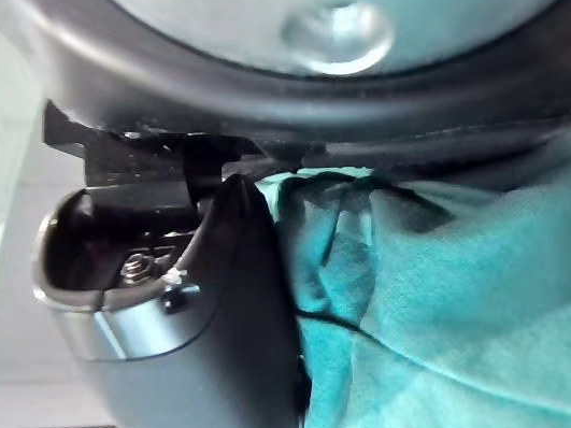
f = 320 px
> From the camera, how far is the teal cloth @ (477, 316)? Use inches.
Roughly 2.4 inches.
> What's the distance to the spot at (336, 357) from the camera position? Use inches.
Roughly 2.9 inches.
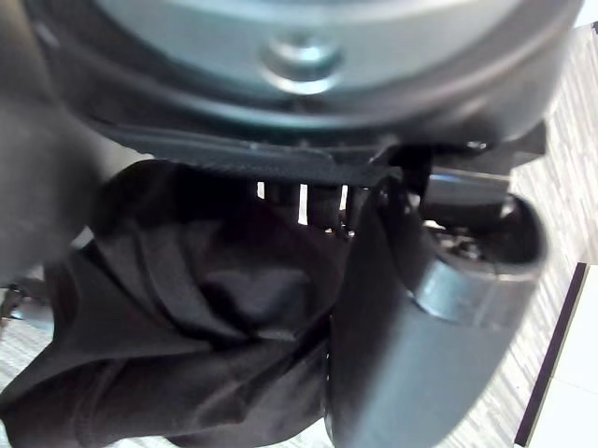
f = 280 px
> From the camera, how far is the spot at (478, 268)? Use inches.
Roughly 1.7 inches.
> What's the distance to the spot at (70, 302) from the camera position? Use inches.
Roughly 3.1 inches.
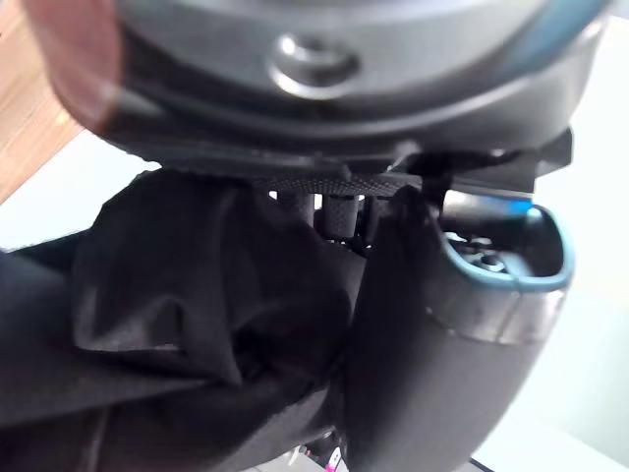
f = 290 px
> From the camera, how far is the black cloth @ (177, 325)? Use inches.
Roughly 2.7 inches.
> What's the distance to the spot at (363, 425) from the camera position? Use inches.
Roughly 2.8 inches.
